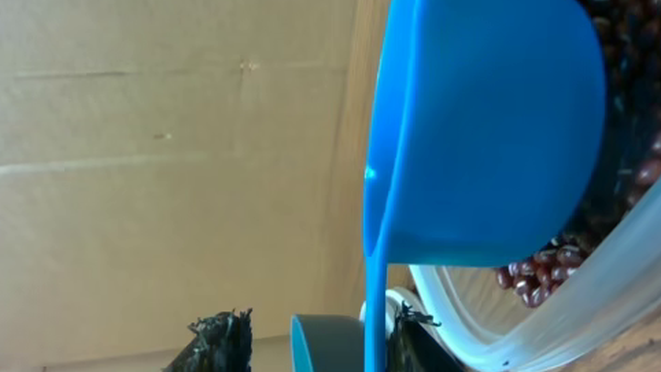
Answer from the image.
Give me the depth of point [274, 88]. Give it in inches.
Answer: 21.1 in
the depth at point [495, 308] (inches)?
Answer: 6.4 in
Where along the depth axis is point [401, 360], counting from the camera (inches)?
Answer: 3.3 in
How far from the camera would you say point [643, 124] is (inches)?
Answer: 4.3 in
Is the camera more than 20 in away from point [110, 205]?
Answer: Yes
